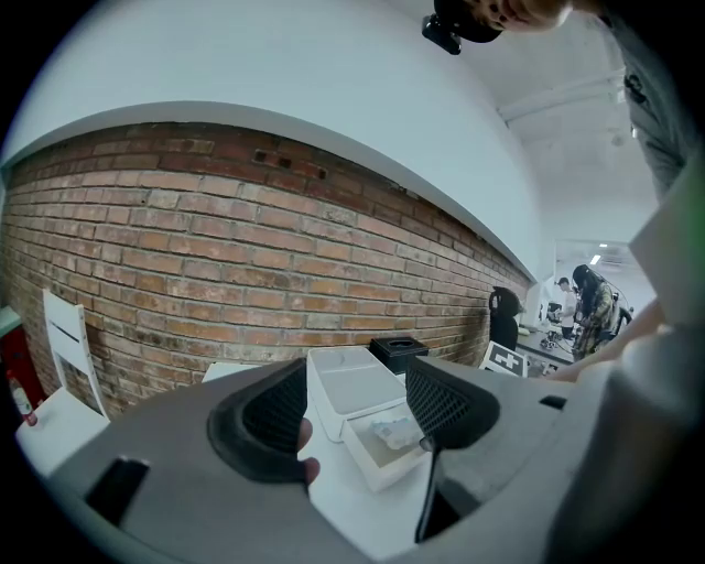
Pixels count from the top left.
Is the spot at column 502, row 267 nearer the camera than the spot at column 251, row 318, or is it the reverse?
The spot at column 251, row 318
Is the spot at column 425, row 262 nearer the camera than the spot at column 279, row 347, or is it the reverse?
The spot at column 279, row 347
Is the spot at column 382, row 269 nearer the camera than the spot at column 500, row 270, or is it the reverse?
The spot at column 382, row 269
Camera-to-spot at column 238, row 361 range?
Roughly 41.2 cm
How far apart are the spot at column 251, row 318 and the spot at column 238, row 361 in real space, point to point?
Roughly 15.0 cm
